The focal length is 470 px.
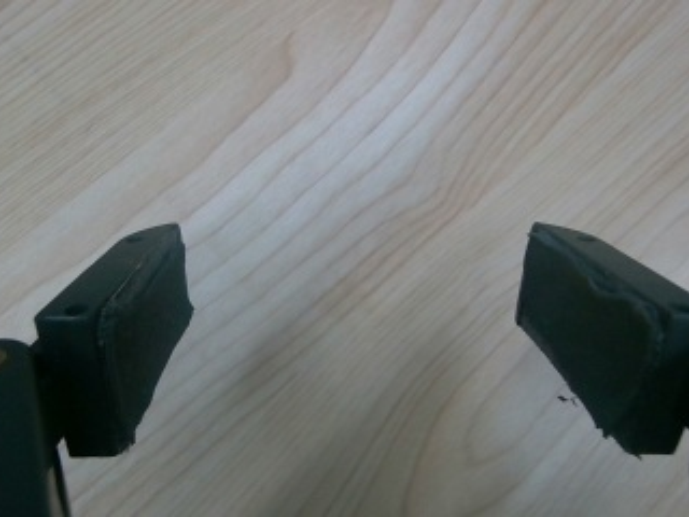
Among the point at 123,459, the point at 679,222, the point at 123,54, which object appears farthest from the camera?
the point at 123,54

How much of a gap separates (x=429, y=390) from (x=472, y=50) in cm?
10.8

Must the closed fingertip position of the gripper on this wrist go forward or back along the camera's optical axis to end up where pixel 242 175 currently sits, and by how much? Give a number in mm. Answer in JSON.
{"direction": "forward", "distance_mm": 24}

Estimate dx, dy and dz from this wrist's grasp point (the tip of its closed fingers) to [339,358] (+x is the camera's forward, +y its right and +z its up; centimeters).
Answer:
(0.6, -0.6, -1.9)

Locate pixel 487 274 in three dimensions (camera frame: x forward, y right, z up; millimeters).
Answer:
(127, 38, -4)

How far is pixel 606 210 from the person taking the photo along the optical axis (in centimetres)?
13.4

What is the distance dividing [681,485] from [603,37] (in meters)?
0.132

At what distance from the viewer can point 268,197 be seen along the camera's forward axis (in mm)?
135

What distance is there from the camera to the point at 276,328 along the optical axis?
122 mm

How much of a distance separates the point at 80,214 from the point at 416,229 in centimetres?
9.8

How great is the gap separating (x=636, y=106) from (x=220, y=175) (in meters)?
0.128

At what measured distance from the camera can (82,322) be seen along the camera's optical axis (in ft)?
0.212

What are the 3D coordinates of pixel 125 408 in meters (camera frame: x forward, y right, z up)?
(0.071, -0.034, -0.023)

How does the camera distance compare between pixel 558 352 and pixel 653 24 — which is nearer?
pixel 558 352

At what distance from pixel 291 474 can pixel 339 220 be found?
0.067m

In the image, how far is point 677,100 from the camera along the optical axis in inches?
5.77

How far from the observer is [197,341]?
4.75 inches

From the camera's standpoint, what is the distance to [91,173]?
0.451ft

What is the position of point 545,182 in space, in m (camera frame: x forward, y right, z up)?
(0.136, 0.057, 0.022)

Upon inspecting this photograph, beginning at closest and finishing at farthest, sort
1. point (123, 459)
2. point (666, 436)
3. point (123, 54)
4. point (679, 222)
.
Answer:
point (666, 436) → point (123, 459) → point (679, 222) → point (123, 54)

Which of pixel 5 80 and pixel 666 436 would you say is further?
pixel 5 80

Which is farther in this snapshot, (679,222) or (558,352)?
(679,222)

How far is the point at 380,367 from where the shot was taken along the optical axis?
119 millimetres

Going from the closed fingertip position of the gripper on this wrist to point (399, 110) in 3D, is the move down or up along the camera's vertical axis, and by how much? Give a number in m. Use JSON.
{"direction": "up", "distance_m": 0.052}

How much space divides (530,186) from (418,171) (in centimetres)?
3.2

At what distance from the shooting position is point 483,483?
11.0 centimetres

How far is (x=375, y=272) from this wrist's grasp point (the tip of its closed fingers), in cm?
1.5
